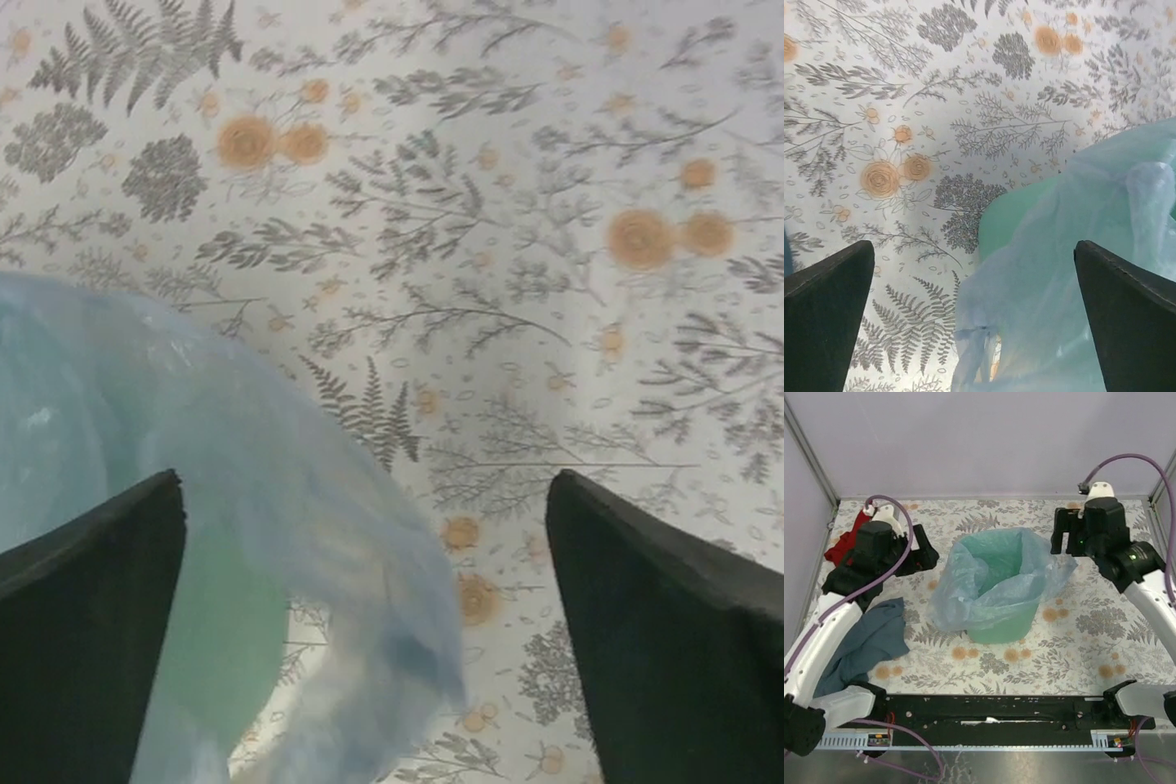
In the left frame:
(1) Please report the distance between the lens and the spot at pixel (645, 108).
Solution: ~45.2 centimetres
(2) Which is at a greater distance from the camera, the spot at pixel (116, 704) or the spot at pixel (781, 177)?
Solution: the spot at pixel (781, 177)
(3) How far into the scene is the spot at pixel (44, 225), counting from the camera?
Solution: ~47.4 centimetres
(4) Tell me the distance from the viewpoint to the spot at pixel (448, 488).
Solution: ~42.4 centimetres
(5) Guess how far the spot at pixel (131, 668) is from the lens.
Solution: ~11.5 centimetres
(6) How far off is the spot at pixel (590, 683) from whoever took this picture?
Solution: ~12.4 centimetres
